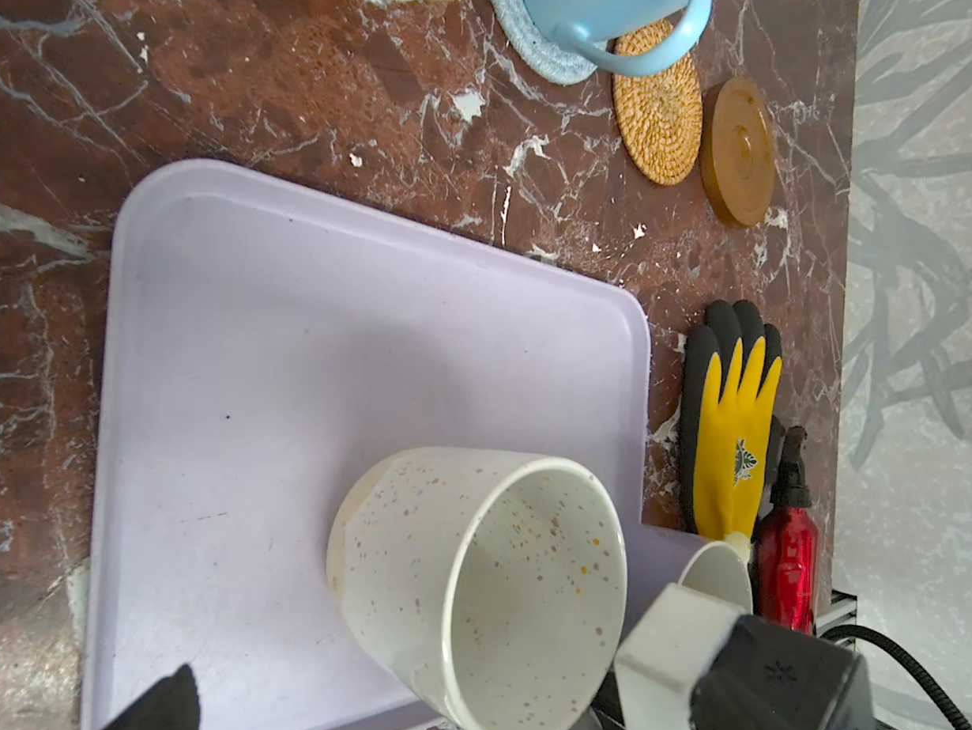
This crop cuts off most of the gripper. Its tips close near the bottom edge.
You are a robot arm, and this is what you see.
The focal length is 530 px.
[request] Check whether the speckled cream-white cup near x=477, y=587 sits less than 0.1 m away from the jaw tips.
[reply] no
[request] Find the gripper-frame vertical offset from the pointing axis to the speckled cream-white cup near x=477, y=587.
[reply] down: 0.101 m
